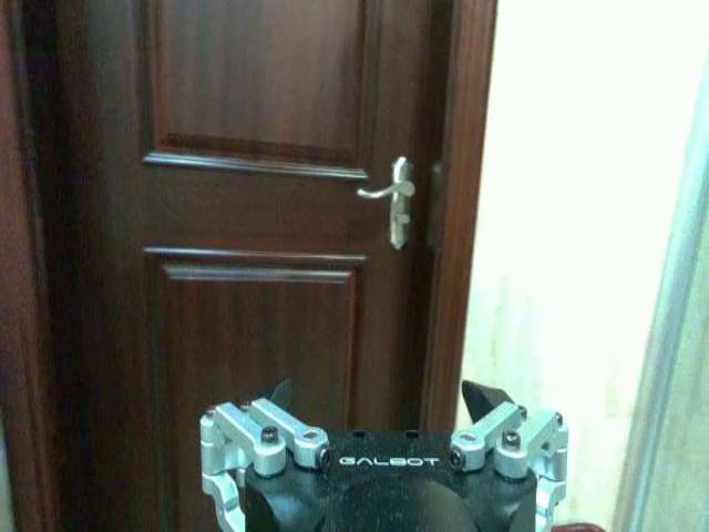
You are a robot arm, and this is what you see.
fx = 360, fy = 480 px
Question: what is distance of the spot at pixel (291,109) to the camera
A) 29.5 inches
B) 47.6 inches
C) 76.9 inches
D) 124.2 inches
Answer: A)

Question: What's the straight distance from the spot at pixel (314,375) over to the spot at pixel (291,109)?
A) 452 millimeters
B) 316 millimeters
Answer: A)

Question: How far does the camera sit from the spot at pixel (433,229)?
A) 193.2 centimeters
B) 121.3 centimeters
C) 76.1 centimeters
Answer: C)

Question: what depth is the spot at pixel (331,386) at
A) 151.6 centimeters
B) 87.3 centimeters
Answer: B)

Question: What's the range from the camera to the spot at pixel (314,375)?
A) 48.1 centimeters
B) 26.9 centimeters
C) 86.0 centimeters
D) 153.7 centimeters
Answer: C)

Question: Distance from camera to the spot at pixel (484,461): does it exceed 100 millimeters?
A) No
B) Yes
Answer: B)

